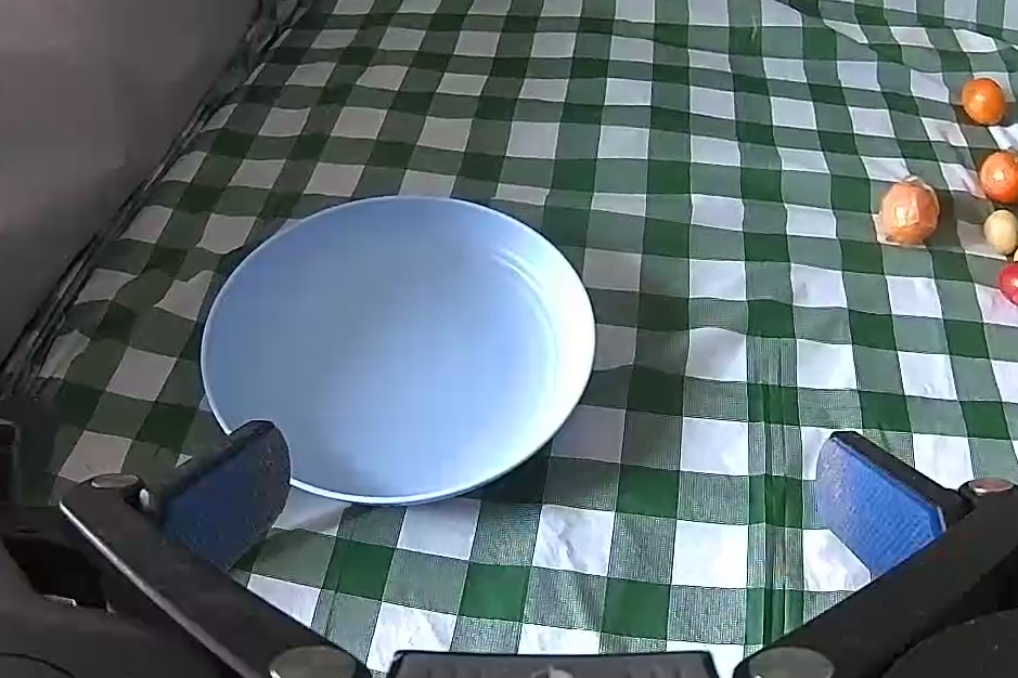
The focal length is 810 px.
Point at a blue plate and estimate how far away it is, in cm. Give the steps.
Location: (415, 340)
Edges: (202, 350), (593, 350)
Span in the image = 593 - 202 = 391 px
Physical span: about 19.5 cm
Distance from the camera = focal length * physical span / span in the image = 810 * 19.5 / 391 = 40.4 cm
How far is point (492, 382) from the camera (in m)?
0.395
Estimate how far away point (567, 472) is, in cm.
36.4
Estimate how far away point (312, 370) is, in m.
0.394
